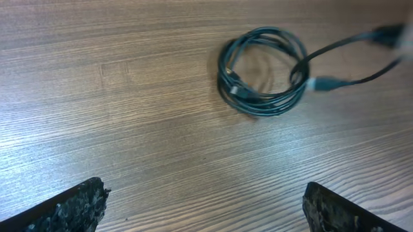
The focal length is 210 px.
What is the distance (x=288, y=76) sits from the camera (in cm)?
39.7

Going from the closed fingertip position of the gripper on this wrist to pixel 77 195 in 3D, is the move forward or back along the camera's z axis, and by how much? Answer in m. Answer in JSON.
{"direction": "back", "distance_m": 0.020}

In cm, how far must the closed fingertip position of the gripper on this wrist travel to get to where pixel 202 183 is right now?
22.3

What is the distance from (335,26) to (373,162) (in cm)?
30.1

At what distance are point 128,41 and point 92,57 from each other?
0.194 feet

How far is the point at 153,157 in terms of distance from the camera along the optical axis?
299mm

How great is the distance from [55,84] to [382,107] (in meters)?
0.608

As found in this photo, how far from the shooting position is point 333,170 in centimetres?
37.4

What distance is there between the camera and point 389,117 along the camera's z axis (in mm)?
441

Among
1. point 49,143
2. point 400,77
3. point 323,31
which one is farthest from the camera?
point 400,77

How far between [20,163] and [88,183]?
0.835 ft

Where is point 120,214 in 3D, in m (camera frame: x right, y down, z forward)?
(-0.113, 0.128, 0.272)

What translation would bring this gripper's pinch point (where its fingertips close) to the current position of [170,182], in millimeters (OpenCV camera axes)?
(-50, 61, 202)

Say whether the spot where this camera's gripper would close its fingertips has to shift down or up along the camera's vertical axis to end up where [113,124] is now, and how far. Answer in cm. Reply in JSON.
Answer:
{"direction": "up", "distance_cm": 2.3}

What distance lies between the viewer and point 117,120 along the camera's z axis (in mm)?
299

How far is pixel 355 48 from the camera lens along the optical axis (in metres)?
0.466

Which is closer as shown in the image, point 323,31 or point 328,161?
point 328,161

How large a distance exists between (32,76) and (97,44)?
3.83 inches

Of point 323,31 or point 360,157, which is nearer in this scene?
point 360,157

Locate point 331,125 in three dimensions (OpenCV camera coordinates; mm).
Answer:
(238, 18, 396)

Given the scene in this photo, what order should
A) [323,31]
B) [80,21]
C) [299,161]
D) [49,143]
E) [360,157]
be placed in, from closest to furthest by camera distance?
1. [49,143]
2. [80,21]
3. [299,161]
4. [360,157]
5. [323,31]

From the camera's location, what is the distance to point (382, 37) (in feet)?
0.597

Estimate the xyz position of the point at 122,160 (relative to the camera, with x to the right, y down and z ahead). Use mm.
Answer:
(-116, 61, 288)

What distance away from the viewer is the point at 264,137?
35.3 cm

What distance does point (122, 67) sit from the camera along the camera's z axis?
31.9 cm

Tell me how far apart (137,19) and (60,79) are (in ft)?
0.495

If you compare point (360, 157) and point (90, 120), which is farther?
point (360, 157)
